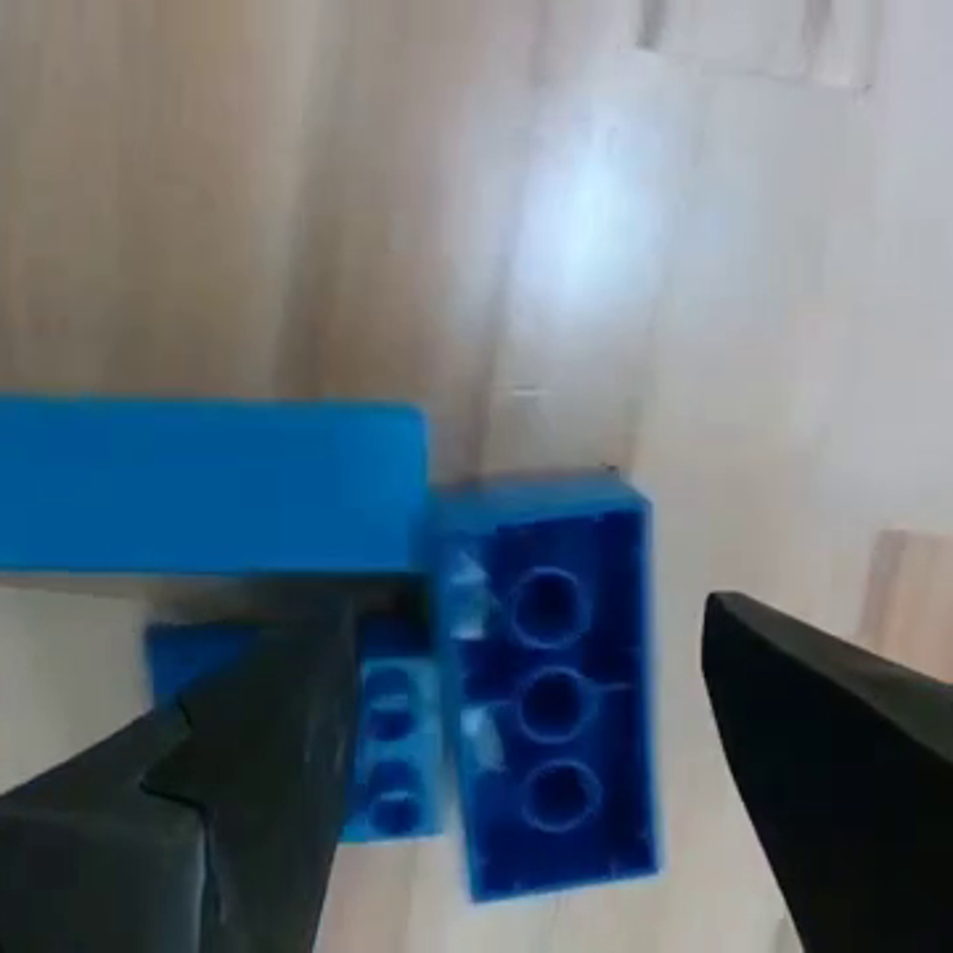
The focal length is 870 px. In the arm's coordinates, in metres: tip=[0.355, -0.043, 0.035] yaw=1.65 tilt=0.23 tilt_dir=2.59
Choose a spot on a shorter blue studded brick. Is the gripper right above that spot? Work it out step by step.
Shorter blue studded brick: pixel (536, 686)
Where the gripper would land: (520, 588)
Error right in the picture ≈ 0.003 m
Error up in the picture ≈ -0.016 m
Picture right, in the arm's axes = (cos(yaw), sin(yaw)) = (cos(1.65), sin(1.65)) = (-0.079, 0.997)
Picture up, in the arm's axes = (-sin(yaw), cos(yaw)) = (-0.997, -0.079)
Move = error right * picture right + error up * picture up = 0.003 * (-0.079, 0.997) + (-0.016) * (-0.997, -0.079) = (0.016, 0.004) m
Goal = tip + move = (0.355, -0.043) + (0.016, 0.004) = (0.371, -0.039) m
Distance to move = sqrt(0.016^2 + 0.004^2) = 0.016 m
Lined up (within 0.02 m)? 0.016 < 0.02, so yes
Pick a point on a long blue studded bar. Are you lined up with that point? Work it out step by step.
Long blue studded bar: pixel (154, 483)
Where the gripper would land: (520, 588)
Error right in the picture ≈ -0.052 m
Error up in the picture ≈ 0.015 m
Picture right, in the arm's axes = (cos(yaw), sin(yaw)) = (cos(1.65), sin(1.65)) = (-0.079, 0.997)
Picture up, in the arm's axes = (-sin(yaw), cos(yaw)) = (-0.997, -0.079)
Move = error right * picture right + error up * picture up = -0.052 * (-0.079, 0.997) + 0.015 * (-0.997, -0.079) = (-0.011, -0.053) m
Goal = tip + move = (0.355, -0.043) + (-0.011, -0.053) = (0.344, -0.096) m
Distance to move = sqrt((-0.011)^2 + (-0.053)^2) = 0.054 m
Lined up (within 0.02 m)? 0.054 >= 0.02, so no
